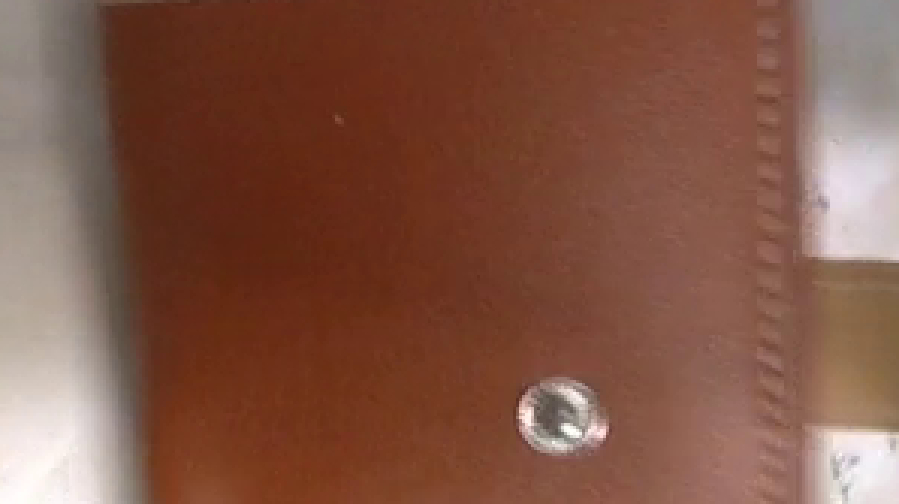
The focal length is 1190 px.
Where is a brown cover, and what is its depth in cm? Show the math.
Pixel: (429, 179)
Edges: (145, 427), (800, 370)
Span in pixels = sqrt((800 - 145)^2 + (427 - 370)^2) = 657 px
Actual span ≈ 7.4 cm
Distance = focal length * actual span / span in pixels = 1190 * 7.4 / 657 = 13.4 cm
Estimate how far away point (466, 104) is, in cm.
12.3
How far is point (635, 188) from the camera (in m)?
0.12
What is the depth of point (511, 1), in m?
0.12
